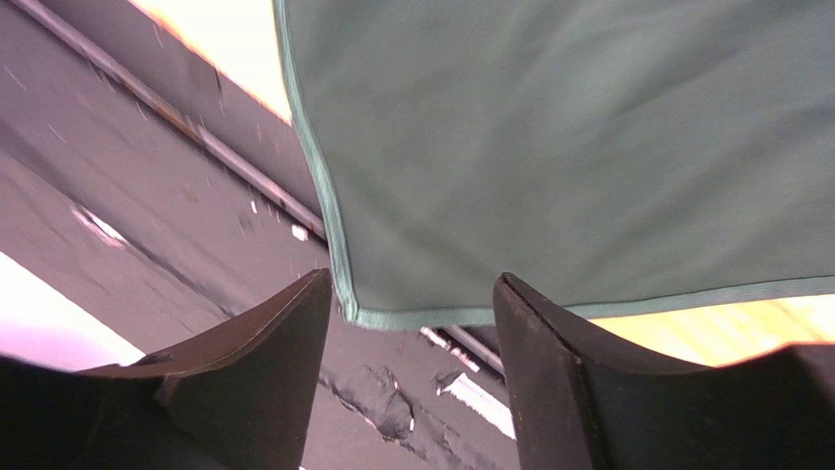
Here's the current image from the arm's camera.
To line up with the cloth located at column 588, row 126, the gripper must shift right.
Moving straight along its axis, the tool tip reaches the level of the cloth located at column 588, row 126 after 5.8 cm.
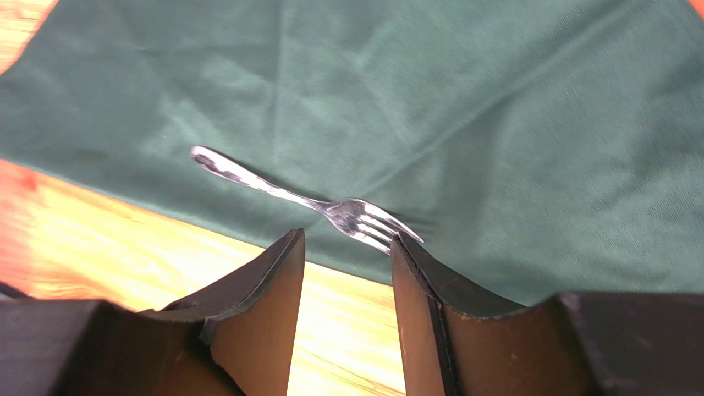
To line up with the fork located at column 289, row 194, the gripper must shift left.
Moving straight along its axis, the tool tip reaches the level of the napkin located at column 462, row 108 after 6.9 cm.
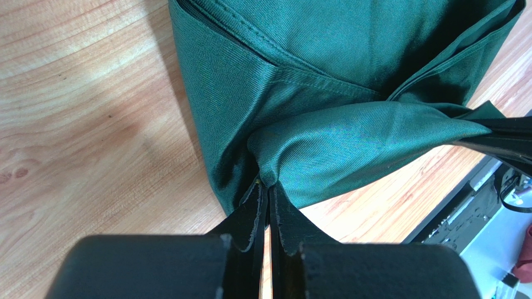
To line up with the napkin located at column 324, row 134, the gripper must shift right.
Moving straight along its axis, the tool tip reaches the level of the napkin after 1.7 cm.
